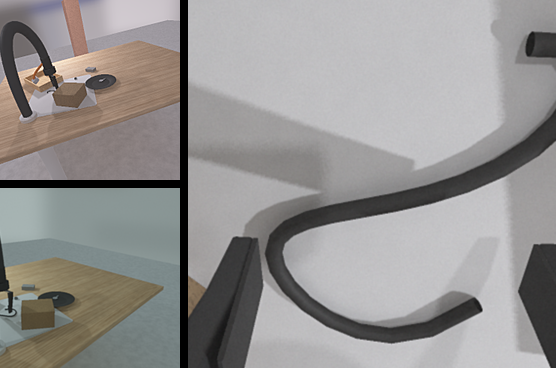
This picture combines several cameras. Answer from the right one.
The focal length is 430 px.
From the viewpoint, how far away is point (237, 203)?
5.86 inches

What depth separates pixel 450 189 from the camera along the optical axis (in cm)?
13.8

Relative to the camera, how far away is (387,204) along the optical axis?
0.142 metres

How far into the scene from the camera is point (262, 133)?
0.133 meters

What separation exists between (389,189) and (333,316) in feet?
0.212

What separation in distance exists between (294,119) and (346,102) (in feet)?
0.056

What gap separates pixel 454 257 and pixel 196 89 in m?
0.107

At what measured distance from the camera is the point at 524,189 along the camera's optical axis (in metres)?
0.146

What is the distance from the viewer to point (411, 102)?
12.8cm

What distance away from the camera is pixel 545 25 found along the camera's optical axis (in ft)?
0.381

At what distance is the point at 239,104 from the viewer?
0.128m

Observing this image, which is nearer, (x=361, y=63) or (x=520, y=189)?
(x=361, y=63)

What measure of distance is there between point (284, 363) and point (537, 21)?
17.6cm

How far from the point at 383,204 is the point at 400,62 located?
0.046m

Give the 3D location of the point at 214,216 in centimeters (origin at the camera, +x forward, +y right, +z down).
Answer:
(15.2, -5.6, 1.2)

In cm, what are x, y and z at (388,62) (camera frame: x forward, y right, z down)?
(12.1, 0.5, -3.4)

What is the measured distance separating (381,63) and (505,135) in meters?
0.045

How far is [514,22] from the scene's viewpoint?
116 millimetres

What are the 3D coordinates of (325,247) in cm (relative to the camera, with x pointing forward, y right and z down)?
(16.1, -1.7, 2.4)
